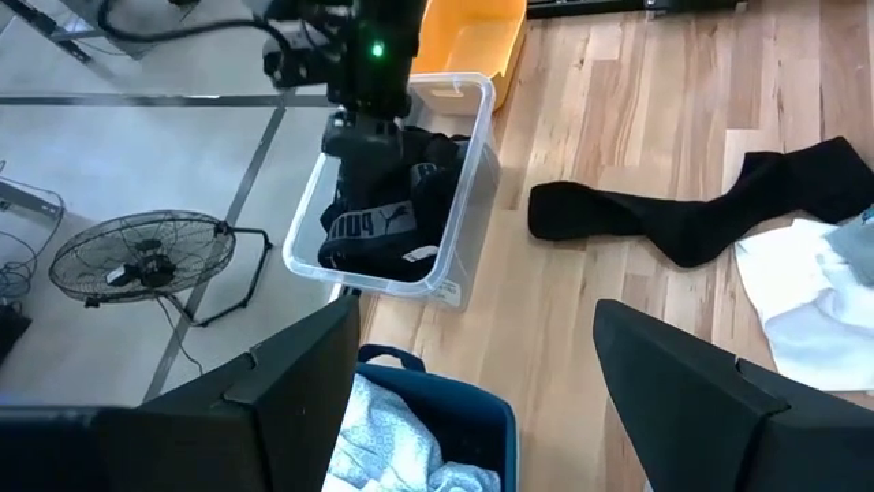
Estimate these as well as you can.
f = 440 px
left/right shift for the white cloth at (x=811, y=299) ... right by 325 millimeters
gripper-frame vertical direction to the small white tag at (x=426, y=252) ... down
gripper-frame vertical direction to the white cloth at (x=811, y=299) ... down
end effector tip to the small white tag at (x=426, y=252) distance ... 339 millimeters
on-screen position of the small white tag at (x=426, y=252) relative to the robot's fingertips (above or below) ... above
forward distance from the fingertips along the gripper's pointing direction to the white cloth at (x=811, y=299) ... 260 millimeters
